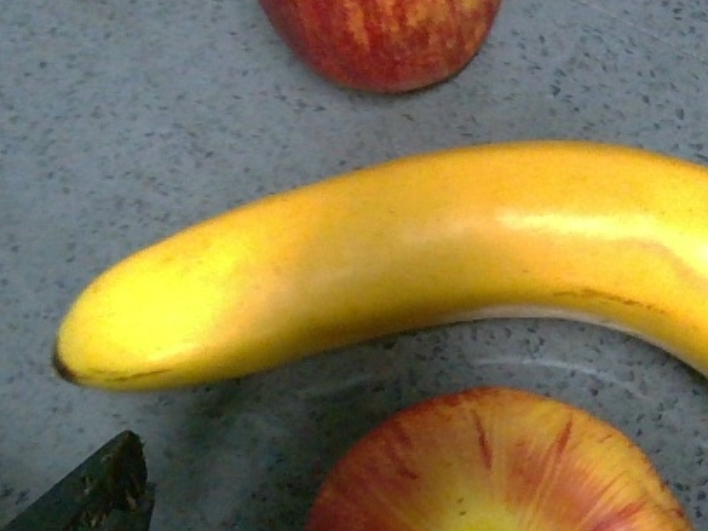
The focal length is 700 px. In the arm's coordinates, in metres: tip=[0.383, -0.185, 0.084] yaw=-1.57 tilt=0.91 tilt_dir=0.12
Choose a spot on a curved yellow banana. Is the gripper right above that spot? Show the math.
Curved yellow banana: pixel (655, 247)
Going straight down, the gripper lands at: (421, 446)
Offset right in the picture ~ 0.046 m
Offset up in the picture ~ 0.043 m
Picture right, in the arm's axes = (cos(yaw), sin(yaw)) = (cos(-1.57), sin(-1.57)) = (0.001, -1.000)
Picture up, in the arm's axes = (-sin(yaw), cos(yaw)) = (1.000, 0.001)
Move = offset right * picture right + offset up * picture up = 0.046 * (0.001, -1.000) + 0.043 * (1.000, 0.001) = (0.043, -0.046) m
Target = tip + move = (0.383, -0.185) + (0.043, -0.046) = (0.426, -0.231) m
Distance to move = sqrt(0.043**2 + (-0.046)**2) = 0.063 m
Lined up (within 0.02 m)? 0.063 >= 0.02, so no
